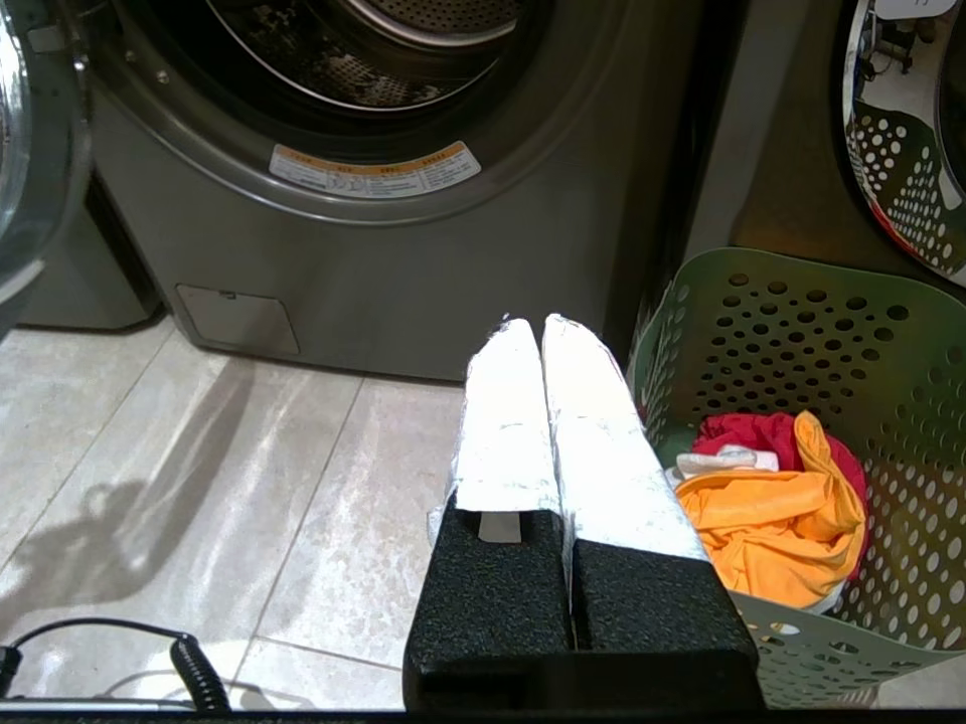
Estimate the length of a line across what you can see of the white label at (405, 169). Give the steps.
Real size ≈ 25.3 cm
Endpoints: (273, 173), (481, 168)
Size in pixels = √((481 − 273)² + (173 − 168)²) = 208 px
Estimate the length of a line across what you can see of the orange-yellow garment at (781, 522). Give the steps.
Real size ≈ 13.9 cm
Endpoints: (754, 470), (822, 599)
Size in pixels = √((822 − 754)² + (599 − 470)²) = 146 px
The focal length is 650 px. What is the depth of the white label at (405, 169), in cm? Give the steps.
Depth = focal length × real size ÷ size in pixels = 650 × 25.3 ÷ 208 = 79.1 cm
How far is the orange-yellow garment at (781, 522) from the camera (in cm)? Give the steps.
Depth = focal length × real size ÷ size in pixels = 650 × 13.9 ÷ 146 = 61.9 cm
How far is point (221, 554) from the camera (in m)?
0.82
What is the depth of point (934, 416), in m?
0.64
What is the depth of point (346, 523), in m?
0.84
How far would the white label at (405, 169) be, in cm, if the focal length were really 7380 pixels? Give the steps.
Depth = focal length × real size ÷ size in pixels = 7380 × 25.3 ÷ 208 = 897.7 cm
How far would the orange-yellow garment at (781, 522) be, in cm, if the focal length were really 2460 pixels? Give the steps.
Depth = focal length × real size ÷ size in pixels = 2460 × 13.9 ÷ 146 = 234.2 cm
